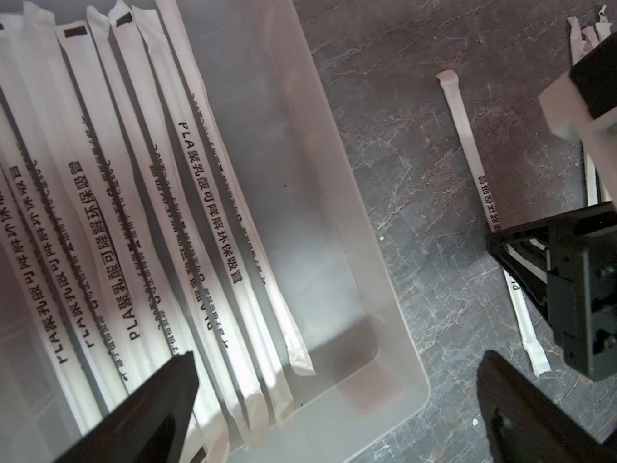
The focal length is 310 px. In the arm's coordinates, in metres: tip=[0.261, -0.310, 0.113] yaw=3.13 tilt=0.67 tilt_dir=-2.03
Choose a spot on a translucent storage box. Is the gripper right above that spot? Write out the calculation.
Translucent storage box: pixel (0, 417)
Spot straight below the gripper: (284, 304)
Error right in the picture ≈ -0.134 m
Error up in the picture ≈ -0.043 m
Picture right, in the arm's axes = (cos(yaw), sin(yaw)) = (cos(3.13), sin(3.13)) = (-1.000, 0.012)
Picture up, in the arm's axes = (-sin(yaw), cos(yaw)) = (-0.012, -1.000)
Move = error right * picture right + error up * picture up = -0.134 * (-1.000, 0.012) + (-0.043) * (-0.012, -1.000) = (0.135, 0.041) m
Target = tip + move = (0.261, -0.310) + (0.135, 0.041) = (0.396, -0.269) m
Distance to move = sqrt(0.135^2 + 0.041^2) = 0.141 m
Lined up (within 0.02 m)? 0.141 >= 0.02, so no
